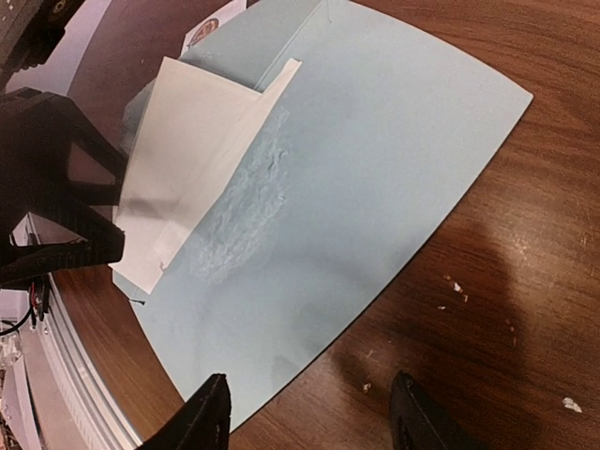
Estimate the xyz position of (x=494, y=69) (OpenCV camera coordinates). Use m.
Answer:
(0.072, -0.058, 0.096)

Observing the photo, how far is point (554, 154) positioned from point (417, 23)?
0.08 m

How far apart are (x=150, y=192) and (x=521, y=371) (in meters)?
0.19

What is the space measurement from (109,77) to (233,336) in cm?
35.0

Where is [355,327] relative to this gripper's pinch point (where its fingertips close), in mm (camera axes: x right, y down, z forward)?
(18, -15, 22)

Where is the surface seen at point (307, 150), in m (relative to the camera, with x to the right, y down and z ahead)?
(0.001, -0.031, 0.134)

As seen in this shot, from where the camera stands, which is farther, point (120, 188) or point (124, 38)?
point (124, 38)

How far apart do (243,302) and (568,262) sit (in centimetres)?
13.3

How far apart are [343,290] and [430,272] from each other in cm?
3.3

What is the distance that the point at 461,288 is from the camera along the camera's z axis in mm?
96

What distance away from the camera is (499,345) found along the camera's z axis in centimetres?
8.6

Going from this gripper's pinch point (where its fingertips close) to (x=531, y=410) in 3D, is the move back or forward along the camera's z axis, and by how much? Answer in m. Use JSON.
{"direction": "back", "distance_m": 0.017}

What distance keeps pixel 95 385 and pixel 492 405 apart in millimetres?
320

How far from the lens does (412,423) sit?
0.07 meters

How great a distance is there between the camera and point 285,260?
0.436 ft

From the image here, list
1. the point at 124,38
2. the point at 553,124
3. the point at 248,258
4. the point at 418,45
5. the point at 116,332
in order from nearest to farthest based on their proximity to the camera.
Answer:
the point at 553,124, the point at 418,45, the point at 248,258, the point at 116,332, the point at 124,38

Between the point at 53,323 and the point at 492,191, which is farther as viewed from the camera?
the point at 53,323

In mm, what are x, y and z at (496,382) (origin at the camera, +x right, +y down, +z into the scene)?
(64, 53, 83)

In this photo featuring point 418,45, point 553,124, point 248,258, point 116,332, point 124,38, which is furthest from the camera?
point 124,38

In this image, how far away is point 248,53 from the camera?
0.519 ft

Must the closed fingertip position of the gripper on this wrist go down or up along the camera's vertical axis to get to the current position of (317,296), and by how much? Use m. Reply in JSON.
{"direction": "up", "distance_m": 0.026}

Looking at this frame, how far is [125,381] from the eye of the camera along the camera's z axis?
20.1 cm

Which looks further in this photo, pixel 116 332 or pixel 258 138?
pixel 116 332

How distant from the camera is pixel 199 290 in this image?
6.30 inches

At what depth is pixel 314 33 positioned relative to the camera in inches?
5.62

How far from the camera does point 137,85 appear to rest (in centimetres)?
25.0

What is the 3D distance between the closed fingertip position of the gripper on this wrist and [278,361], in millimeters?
38
